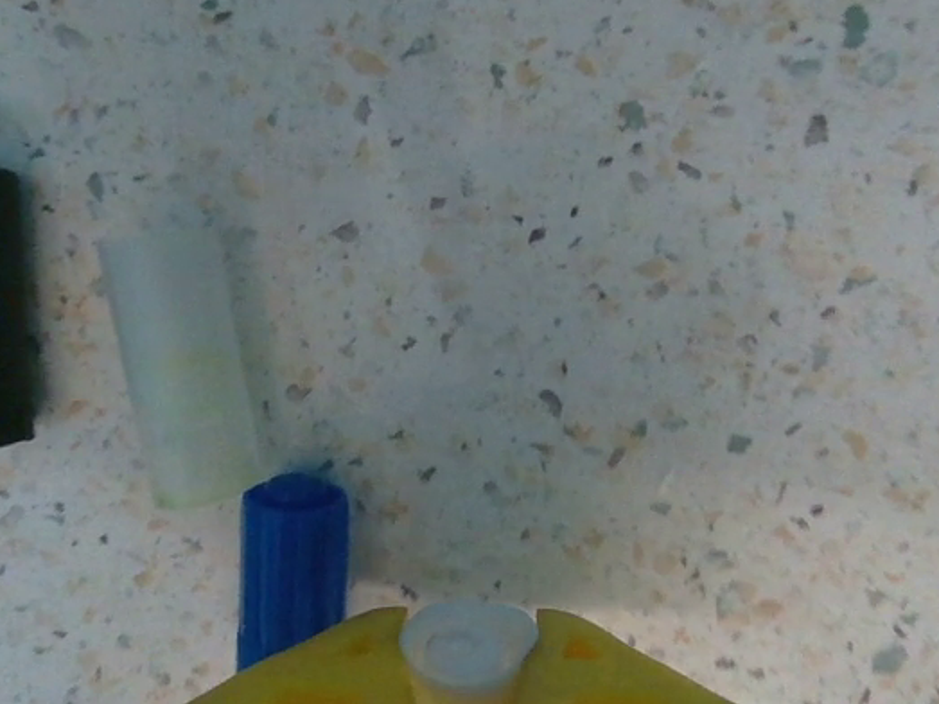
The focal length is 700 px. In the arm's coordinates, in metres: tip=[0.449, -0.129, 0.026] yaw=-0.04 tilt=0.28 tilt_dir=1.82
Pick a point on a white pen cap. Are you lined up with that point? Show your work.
White pen cap: at (469, 640)
Going straight down, the gripper lands at: (465, 658)
Gap right in the picture ≈ 0.002 m
Gap up in the picture ≈ 0.008 m
Picture right, in the arm's axes = (cos(yaw), sin(yaw)) = (cos(-0.04), sin(-0.04)) = (0.999, -0.040)
Picture up, in the arm's axes = (-sin(yaw), cos(yaw)) = (0.040, 0.999)
Move = gap right × picture right + gap up × picture up = 0.002 × (0.999, -0.040) + 0.008 × (0.040, 0.999) = (0.002, 0.008) m
Goal = tip + move = (0.449, -0.129) + (0.002, 0.008) = (0.451, -0.121) m
Length of the move = √(0.002² + 0.008²) = 0.008 m
Lined up (within 0.02 m)? 0.008 < 0.02, so yes
